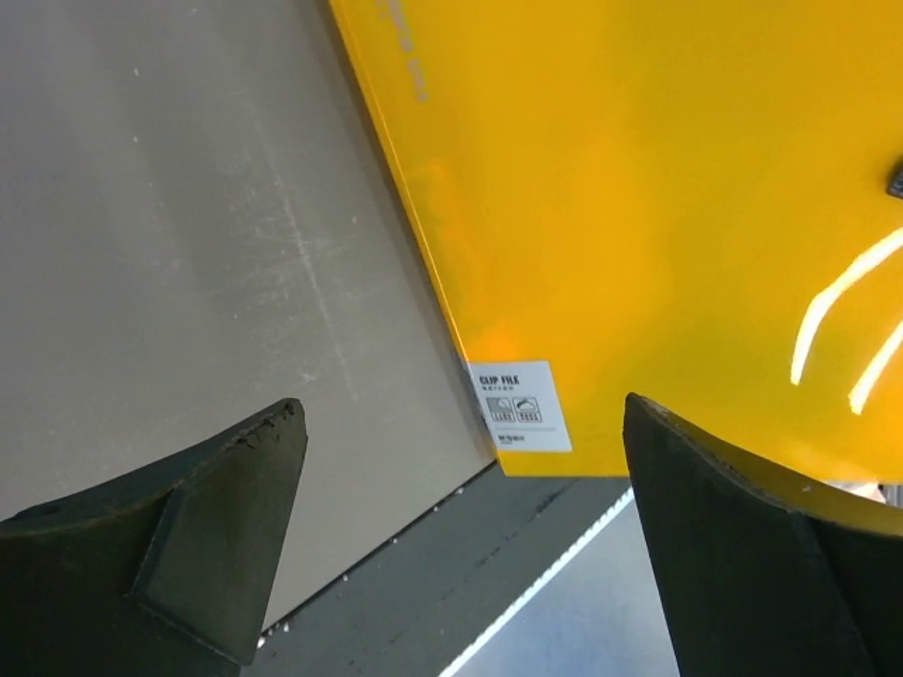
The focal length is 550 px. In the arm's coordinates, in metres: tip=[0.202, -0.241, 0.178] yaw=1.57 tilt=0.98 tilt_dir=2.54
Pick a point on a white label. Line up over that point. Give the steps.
White label: at (515, 391)
Going straight down, the gripper lands at: (253, 350)
Offset right in the picture ≈ 0.149 m
Offset up in the picture ≈ -0.036 m
Picture right, in the arm's axes = (cos(yaw), sin(yaw)) = (cos(1.57), sin(1.57)) = (0.001, 1.000)
Picture up, in the arm's axes = (-sin(yaw), cos(yaw)) = (-1.000, 0.001)
Move = offset right * picture right + offset up * picture up = 0.149 * (0.001, 1.000) + (-0.036) * (-1.000, 0.001) = (0.036, 0.149) m
New position = tip + move = (0.202, -0.241) + (0.036, 0.149) = (0.238, -0.092) m
Distance to move = sqrt(0.036^2 + 0.149^2) = 0.153 m
Lined up to begin with (within 0.02 m)? 0.153 >= 0.02, so no
